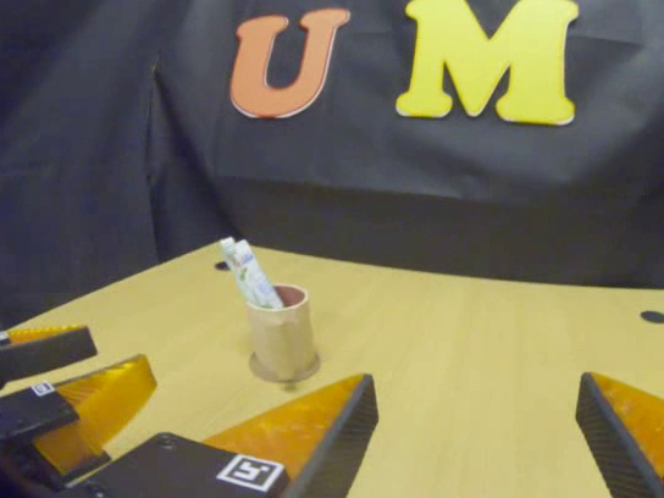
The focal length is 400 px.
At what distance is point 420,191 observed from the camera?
0.703 m

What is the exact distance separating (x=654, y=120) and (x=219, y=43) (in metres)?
0.986

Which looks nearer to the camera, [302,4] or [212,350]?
[212,350]

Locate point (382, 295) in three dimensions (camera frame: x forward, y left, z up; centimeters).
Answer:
(66.8, -8.5, -9.2)

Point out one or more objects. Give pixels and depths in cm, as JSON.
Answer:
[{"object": "cup", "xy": [282, 337], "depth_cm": 43.0}, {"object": "toothpaste", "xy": [252, 270], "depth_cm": 42.3}]

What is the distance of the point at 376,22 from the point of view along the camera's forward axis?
26.79 inches

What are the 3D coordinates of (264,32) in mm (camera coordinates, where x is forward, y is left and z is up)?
(801, 211, 561)

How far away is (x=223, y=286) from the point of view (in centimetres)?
72.7

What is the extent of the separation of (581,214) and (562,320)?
0.225 metres

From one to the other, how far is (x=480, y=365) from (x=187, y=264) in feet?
2.158

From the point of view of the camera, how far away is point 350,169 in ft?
2.478

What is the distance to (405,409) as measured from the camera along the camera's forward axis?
382 millimetres

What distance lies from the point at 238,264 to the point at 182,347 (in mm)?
205

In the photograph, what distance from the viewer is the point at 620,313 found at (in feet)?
1.673

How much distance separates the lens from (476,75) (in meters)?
0.614

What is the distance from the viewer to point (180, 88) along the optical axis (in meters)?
0.839

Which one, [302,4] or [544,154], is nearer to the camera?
[544,154]

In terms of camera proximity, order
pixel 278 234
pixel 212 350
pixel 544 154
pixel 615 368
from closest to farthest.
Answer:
1. pixel 615 368
2. pixel 212 350
3. pixel 544 154
4. pixel 278 234
